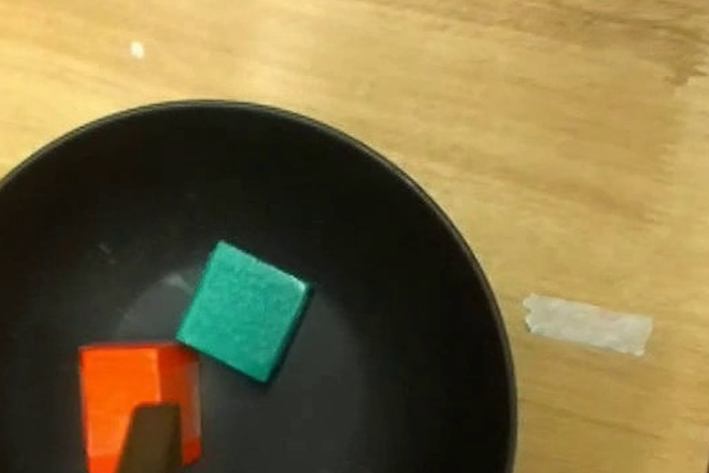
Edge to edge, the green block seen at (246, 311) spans 3cm.
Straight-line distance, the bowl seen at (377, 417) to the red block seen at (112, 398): 9cm.
